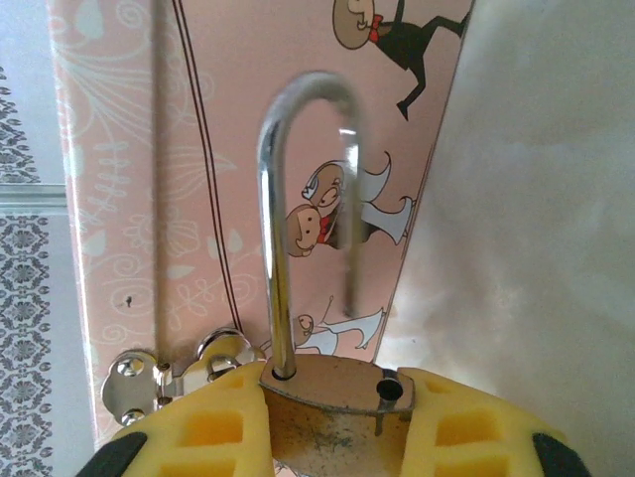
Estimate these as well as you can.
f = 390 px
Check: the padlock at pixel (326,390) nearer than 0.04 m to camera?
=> no
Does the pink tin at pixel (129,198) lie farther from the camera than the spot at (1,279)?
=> no
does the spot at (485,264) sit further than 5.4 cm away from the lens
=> yes
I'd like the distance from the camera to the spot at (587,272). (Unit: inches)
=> 2.9 in
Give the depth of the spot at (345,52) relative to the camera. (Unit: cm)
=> 8.1 cm
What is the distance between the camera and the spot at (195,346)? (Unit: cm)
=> 9.4 cm
